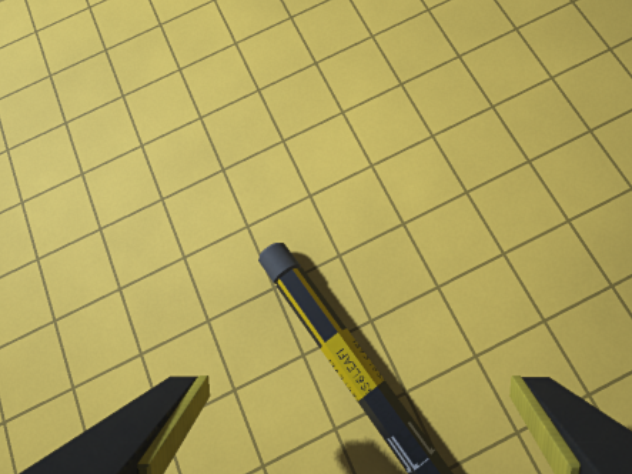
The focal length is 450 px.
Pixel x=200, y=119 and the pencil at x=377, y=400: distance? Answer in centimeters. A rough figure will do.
approx. 11 centimeters
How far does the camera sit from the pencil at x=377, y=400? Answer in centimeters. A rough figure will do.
approx. 12 centimeters
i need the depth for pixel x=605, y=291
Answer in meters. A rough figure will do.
approx. 0.12 meters
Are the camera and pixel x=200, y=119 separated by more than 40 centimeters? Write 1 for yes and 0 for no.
0
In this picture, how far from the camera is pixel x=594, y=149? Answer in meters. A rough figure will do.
approx. 0.14 meters
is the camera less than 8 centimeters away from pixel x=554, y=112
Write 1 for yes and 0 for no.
0
